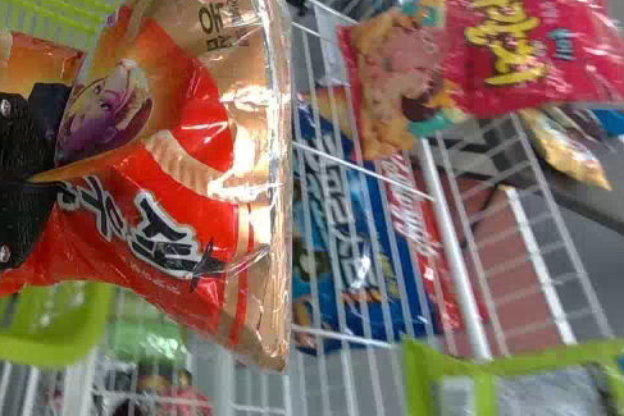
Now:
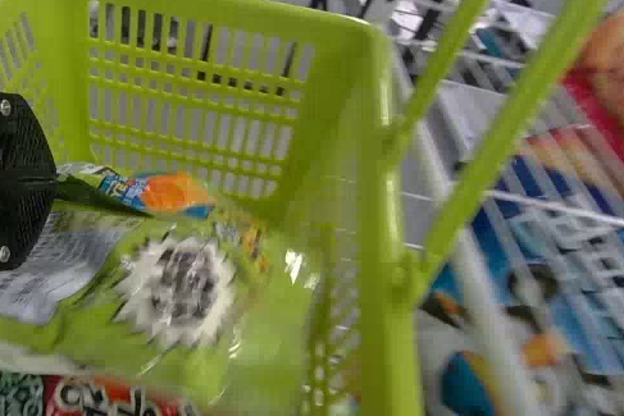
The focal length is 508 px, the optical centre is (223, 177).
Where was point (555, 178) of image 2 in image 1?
[322, 120]
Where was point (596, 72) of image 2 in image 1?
[360, 52]
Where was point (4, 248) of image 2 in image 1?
on the gripper
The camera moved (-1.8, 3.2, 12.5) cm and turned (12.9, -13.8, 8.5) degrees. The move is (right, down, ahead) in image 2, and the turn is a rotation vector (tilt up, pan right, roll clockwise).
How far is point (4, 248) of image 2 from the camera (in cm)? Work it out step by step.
In image 1: it moves with the camera, so can't triangulate
Estimated depth: about 14.8 cm
